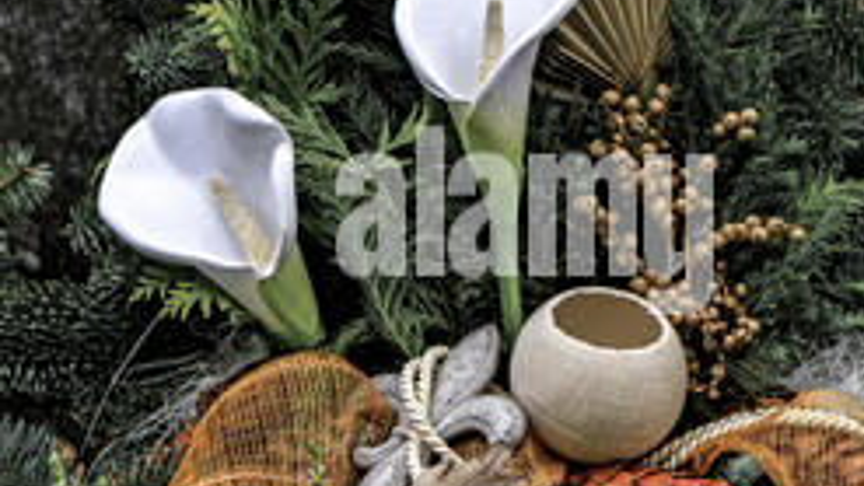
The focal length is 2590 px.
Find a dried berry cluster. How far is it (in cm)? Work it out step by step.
Location: (669, 218)
Edges: (634, 96), (722, 393)
Span in the image = √((722 − 634)² + (393 − 96)²) = 310 px
True span ≈ 15.5 cm
Distance = focal length × true span / span in the image = 2590 × 15.5 / 310 = 129.5 cm
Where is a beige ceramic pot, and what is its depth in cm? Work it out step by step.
Location: (599, 375)
Edges: (536, 312), (662, 438)
Span in the image = √((662 − 536)² + (438 − 312)²) = 178 px
True span ≈ 8.4 cm
Distance = focal length × true span / span in the image = 2590 × 8.4 / 178 = 122.2 cm
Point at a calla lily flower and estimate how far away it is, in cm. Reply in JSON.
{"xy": [494, 47], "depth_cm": 121.4}
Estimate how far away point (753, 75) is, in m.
1.313
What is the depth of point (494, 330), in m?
1.273
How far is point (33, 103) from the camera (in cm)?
163.2
